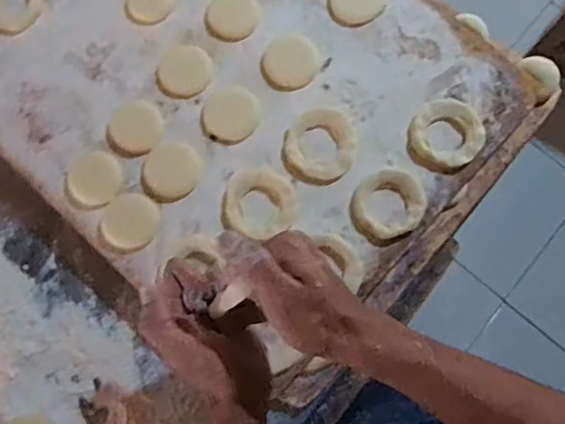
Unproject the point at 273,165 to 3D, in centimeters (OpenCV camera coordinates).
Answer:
(-0.8, -4.5, 56.5)

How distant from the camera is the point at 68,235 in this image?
59.1 centimetres

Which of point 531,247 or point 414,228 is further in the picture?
point 531,247

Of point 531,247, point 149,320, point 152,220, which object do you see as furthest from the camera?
point 531,247

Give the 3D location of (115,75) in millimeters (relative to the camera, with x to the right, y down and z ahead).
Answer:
(-167, -136, 589)

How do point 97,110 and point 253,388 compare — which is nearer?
point 253,388

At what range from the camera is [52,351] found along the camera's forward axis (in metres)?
0.553

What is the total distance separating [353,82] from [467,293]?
43.31 inches

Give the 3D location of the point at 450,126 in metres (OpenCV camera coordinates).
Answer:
(0.165, -0.084, 0.580)

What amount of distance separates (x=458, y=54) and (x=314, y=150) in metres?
0.181

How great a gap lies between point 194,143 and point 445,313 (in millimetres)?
1182

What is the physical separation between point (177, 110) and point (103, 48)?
10.2 cm

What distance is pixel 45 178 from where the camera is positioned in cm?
55.8

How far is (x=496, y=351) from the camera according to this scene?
155.5 cm

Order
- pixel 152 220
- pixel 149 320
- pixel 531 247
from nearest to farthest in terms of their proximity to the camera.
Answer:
pixel 149 320 → pixel 152 220 → pixel 531 247

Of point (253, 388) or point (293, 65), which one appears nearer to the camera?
point (253, 388)

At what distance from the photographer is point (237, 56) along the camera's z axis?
0.590 meters

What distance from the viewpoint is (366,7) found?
23.67 inches

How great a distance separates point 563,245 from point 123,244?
1.311 metres

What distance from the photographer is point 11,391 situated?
0.542 m

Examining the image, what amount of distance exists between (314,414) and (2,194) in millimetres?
382

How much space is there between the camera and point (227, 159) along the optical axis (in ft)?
1.858

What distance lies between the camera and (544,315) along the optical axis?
150.2cm
